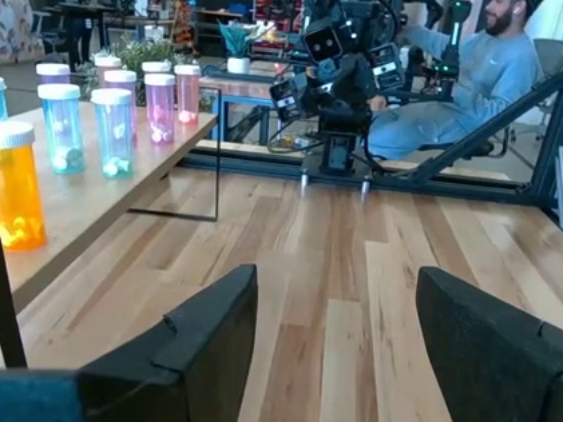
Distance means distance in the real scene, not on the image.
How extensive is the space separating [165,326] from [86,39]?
16.624 ft

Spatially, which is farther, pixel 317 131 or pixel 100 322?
pixel 317 131

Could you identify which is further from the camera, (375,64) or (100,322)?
(375,64)

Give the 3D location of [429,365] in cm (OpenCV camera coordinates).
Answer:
(13.2, 13.8, 37.7)

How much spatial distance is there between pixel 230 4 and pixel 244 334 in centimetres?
404.2

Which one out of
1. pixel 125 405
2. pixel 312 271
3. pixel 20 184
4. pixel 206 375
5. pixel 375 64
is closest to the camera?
pixel 125 405

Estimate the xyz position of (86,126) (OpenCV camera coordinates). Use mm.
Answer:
(-201, -88, 459)

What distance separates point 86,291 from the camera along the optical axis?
447 mm

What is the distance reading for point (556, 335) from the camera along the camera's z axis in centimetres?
6.7

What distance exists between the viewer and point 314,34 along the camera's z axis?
601 millimetres

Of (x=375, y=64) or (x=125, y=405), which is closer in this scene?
(x=125, y=405)

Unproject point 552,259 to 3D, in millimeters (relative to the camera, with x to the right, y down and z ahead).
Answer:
(374, 67, 571)

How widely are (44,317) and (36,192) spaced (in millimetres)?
227

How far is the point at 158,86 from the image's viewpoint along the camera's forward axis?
0.399m

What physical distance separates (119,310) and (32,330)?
0.072m

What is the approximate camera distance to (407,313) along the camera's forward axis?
444 millimetres

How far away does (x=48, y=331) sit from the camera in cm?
39.1

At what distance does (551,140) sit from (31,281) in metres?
0.767

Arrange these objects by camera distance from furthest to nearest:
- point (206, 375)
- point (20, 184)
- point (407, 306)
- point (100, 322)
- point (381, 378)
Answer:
point (407, 306)
point (100, 322)
point (381, 378)
point (20, 184)
point (206, 375)

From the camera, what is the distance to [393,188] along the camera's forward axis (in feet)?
2.524

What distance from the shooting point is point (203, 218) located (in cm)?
61.5

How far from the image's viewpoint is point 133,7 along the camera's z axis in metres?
3.907

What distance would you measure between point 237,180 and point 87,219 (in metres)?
0.488
